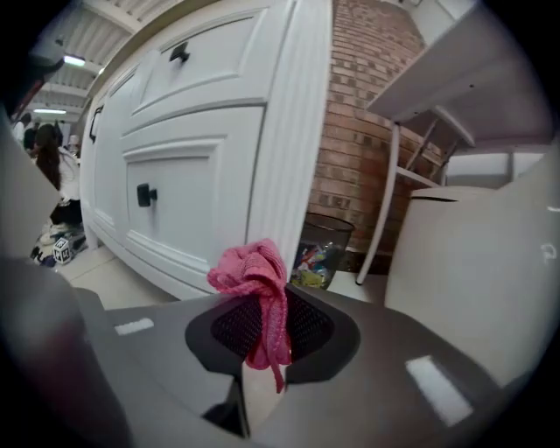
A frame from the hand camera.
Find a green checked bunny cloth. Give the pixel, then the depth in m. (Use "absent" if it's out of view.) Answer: absent
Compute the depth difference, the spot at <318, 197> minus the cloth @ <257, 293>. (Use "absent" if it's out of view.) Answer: It's 0.514 metres farther away.
